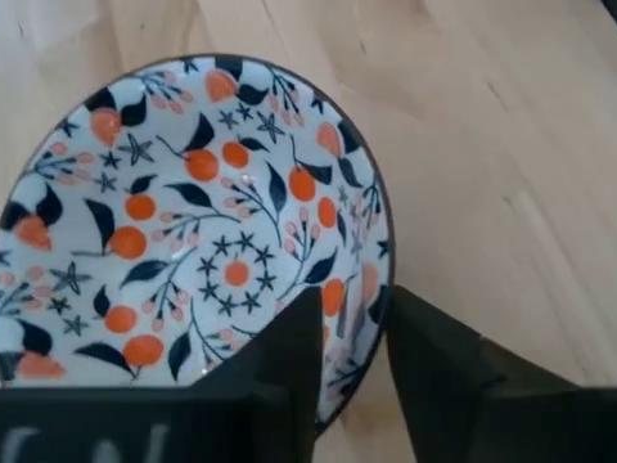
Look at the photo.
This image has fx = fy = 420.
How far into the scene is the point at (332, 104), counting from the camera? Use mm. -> About 104 millimeters.
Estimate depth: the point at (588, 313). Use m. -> Maybe 0.136 meters.
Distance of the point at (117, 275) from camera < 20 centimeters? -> yes
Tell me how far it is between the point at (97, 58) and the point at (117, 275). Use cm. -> roughly 13.7 centimeters
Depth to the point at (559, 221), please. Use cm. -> That's 14.4 centimeters.
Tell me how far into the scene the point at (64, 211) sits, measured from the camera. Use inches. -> It's roughly 4.9 inches from the lens.
